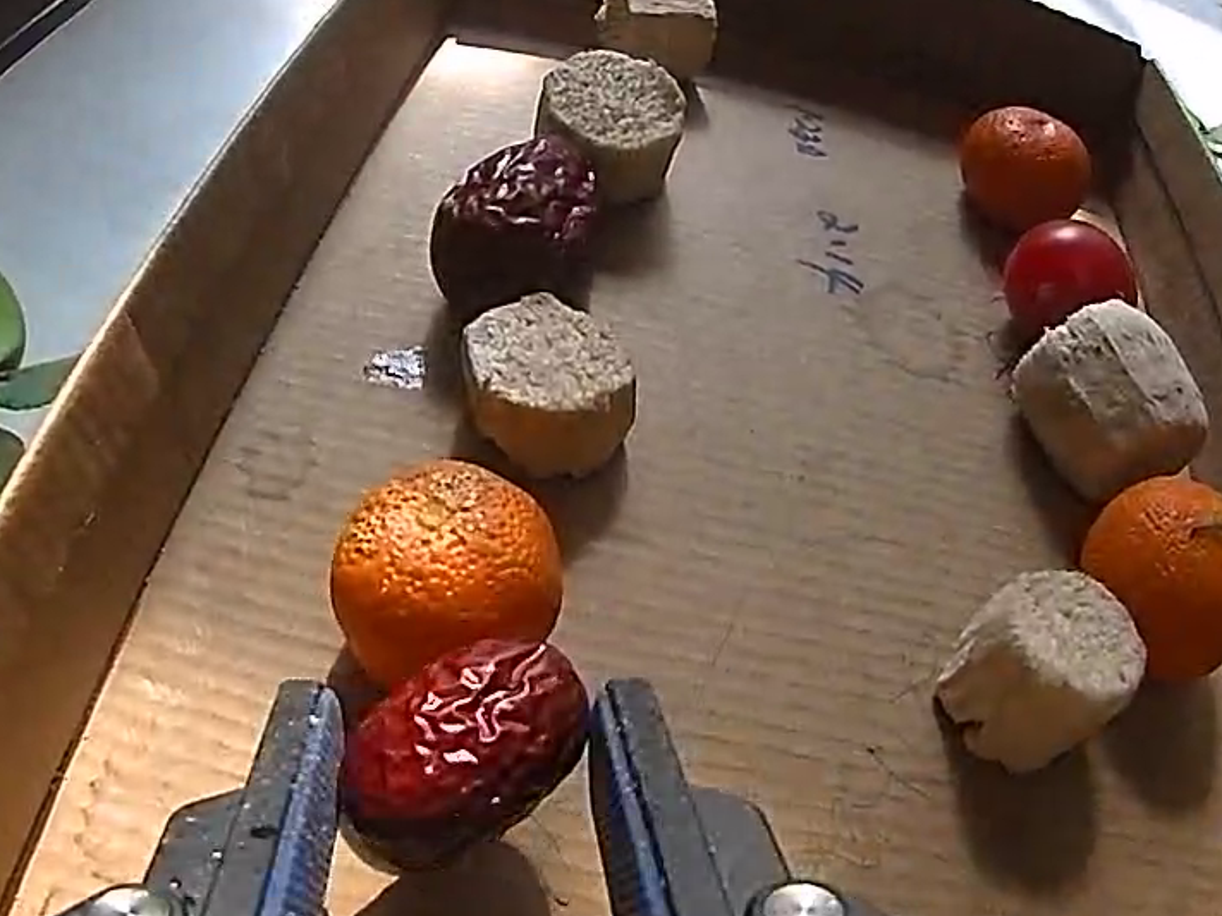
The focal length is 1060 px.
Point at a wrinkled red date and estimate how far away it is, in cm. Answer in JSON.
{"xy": [475, 736], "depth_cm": 11.3}
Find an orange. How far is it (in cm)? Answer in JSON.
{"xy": [447, 559], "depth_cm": 13.3}
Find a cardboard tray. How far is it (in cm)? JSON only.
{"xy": [829, 480], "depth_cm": 17.8}
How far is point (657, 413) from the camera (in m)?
0.184
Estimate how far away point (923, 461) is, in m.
0.183
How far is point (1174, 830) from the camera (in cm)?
13.8
